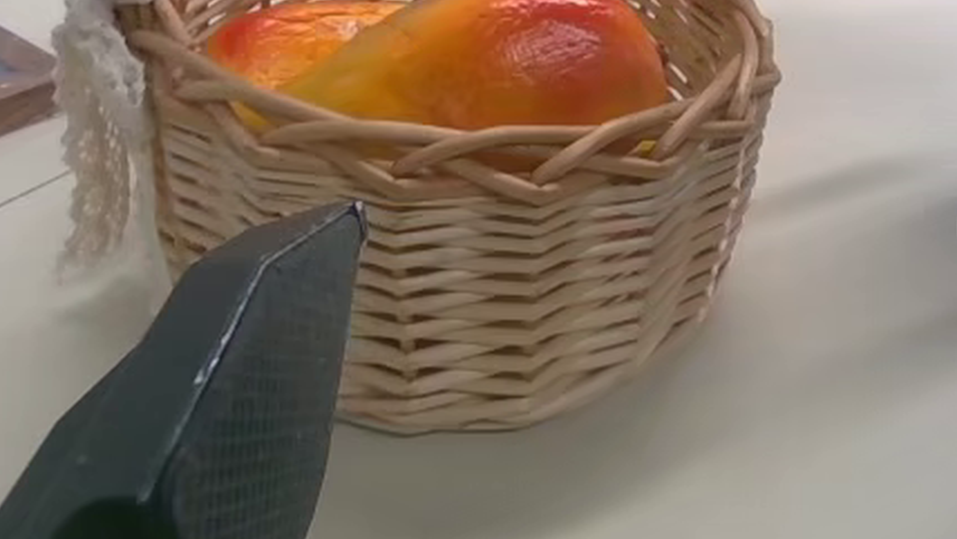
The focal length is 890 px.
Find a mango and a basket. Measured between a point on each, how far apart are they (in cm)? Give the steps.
Mango: at (524, 48), depth ≈ 24.9 cm
Basket: at (537, 260), depth ≈ 21.9 cm
Difference across the image ≈ 5.7 cm
Depth difference = 24.9 - 21.9 = 3.0 cm
Straight-line distance = √(difference across the image² + depth difference²) = √(5.7² + 3.0²) = 6.4 cm
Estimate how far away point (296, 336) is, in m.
0.079
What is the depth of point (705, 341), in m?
0.284
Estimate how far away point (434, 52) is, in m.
0.245
